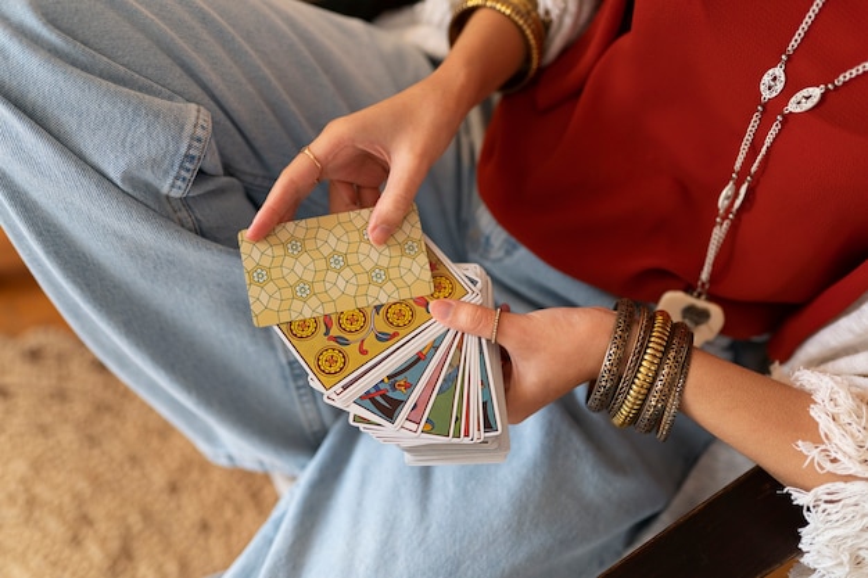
Please tell me the depth of the necklace pendant at (693, 315) as seen from the camera. Tell me briefly.
Answer: About 25.2 inches from the camera.
Report the depth value at the gold bangle bracelet at (645, 370). Tell me briefly.
Answer: Estimated at 21.7 inches.
The point at (75, 476) nearer to the lens than the point at (524, 352)?
Answer: No.
